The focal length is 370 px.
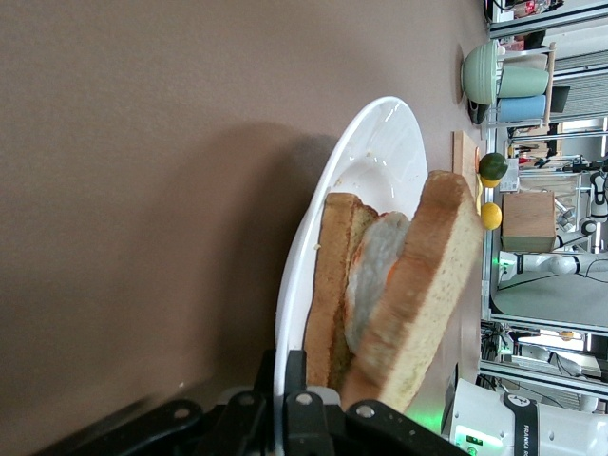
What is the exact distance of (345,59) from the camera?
24.7 cm

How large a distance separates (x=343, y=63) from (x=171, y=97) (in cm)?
15.5

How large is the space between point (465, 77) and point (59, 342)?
2.556 feet

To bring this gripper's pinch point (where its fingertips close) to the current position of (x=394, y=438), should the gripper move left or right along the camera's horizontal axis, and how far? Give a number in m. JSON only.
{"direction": "right", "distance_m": 0.033}

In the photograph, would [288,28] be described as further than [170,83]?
Yes

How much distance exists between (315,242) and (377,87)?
189 millimetres

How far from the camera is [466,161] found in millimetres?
701

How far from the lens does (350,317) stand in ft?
0.567

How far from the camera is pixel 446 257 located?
16.3 cm

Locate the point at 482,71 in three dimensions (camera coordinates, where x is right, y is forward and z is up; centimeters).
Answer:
(32.4, 67.5, 29.7)

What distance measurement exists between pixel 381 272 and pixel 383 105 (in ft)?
0.263

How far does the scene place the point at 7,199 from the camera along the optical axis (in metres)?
0.086

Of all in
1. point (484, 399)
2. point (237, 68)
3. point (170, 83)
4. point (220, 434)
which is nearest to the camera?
point (220, 434)

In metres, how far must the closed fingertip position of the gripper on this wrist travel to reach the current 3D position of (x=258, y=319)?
0.026

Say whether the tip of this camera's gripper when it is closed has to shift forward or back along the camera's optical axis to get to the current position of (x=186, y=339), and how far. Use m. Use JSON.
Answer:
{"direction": "back", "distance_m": 0.030}

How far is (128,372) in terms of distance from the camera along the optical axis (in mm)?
115

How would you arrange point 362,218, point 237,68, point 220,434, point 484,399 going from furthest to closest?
point 484,399
point 362,218
point 237,68
point 220,434

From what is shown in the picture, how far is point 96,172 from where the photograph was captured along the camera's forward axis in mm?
104

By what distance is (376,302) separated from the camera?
165 millimetres

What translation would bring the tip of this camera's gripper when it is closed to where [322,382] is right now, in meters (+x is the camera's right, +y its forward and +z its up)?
(0.017, 0.004, -0.007)

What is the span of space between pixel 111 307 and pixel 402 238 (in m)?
0.123

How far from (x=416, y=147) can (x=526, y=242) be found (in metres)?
2.715

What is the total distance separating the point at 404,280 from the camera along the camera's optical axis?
0.536 ft

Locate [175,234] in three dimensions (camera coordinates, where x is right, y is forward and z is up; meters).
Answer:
(-0.046, 0.129, -0.001)

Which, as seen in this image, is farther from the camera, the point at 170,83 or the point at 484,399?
the point at 484,399

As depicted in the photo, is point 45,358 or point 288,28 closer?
point 45,358

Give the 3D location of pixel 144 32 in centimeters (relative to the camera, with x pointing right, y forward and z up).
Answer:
(-5.2, 11.6, 6.4)
